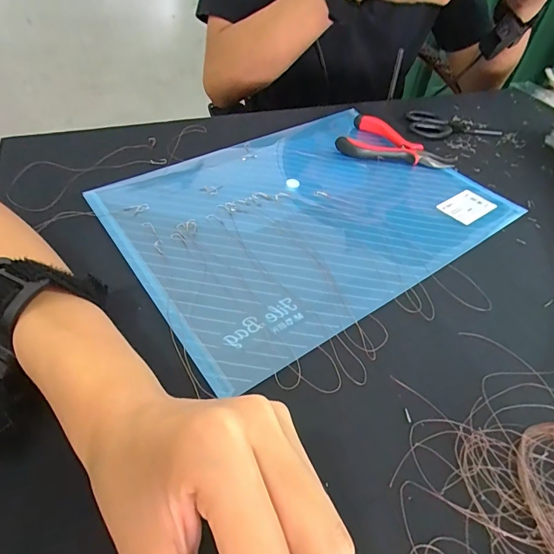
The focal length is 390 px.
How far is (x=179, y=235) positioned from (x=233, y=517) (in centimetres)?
23.6

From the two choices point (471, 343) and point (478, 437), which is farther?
point (471, 343)

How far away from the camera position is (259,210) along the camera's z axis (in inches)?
13.35

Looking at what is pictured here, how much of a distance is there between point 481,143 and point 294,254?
29.7 cm

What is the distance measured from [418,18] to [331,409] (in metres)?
0.66

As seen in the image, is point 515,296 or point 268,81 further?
point 268,81

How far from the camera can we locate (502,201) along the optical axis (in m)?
0.38

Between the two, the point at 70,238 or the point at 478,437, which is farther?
the point at 70,238

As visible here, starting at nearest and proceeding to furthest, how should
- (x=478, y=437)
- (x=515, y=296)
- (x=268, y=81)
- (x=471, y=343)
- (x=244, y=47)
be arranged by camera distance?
(x=478, y=437) → (x=471, y=343) → (x=515, y=296) → (x=244, y=47) → (x=268, y=81)

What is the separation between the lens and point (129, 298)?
0.890 feet

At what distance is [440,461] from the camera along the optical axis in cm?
20.9

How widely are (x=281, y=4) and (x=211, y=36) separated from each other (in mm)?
124

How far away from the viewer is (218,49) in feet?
1.80

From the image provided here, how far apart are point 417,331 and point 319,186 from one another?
16.6cm

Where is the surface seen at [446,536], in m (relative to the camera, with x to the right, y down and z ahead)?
(0.081, 0.123, 0.186)

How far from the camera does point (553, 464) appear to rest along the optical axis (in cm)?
21.2

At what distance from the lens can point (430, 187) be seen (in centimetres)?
38.3

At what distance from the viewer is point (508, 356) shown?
0.26 metres

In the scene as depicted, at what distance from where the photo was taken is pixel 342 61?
641mm

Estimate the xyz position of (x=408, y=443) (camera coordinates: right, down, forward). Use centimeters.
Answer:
(7.3, 9.2, 21.6)

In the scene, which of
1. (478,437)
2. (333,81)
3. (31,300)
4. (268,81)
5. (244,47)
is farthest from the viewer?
(333,81)

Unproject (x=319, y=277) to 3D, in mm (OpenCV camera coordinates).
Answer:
(32, 0, 296)

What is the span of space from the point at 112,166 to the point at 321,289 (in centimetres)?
23.5
